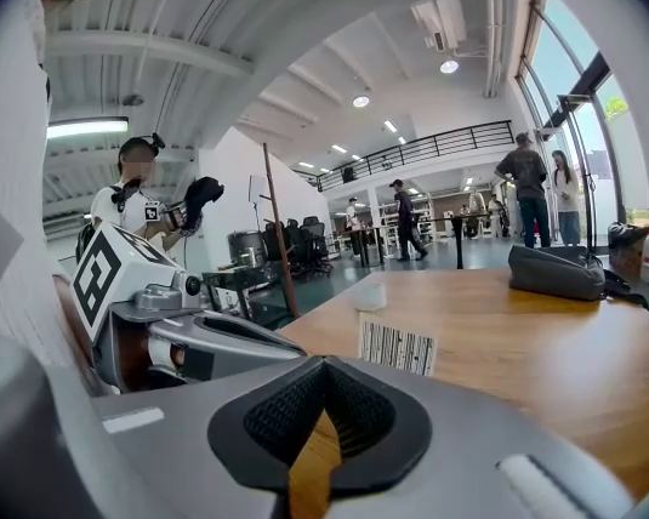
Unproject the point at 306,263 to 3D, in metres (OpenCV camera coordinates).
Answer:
(-0.333, 0.078, 3.318)

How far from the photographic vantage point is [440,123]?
4043 mm

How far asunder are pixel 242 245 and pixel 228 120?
1724 millimetres

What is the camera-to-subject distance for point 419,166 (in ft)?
15.934

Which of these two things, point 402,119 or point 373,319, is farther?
point 402,119

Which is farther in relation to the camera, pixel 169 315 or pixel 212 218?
pixel 212 218

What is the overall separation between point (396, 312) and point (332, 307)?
218 mm

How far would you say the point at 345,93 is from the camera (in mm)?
3977

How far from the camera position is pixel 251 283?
4.672ft

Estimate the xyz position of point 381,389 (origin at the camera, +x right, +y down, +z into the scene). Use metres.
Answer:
(0.023, 0.053, 0.063)

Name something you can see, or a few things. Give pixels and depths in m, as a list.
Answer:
- card [396,346]: 0.165 m

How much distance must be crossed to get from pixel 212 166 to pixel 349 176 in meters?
4.819

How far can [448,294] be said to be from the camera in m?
0.514

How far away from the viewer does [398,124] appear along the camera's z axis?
4.635m

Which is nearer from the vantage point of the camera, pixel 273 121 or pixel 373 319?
pixel 373 319

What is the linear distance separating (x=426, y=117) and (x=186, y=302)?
6.585 metres

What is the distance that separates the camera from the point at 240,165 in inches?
116.53

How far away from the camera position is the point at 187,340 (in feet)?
0.278
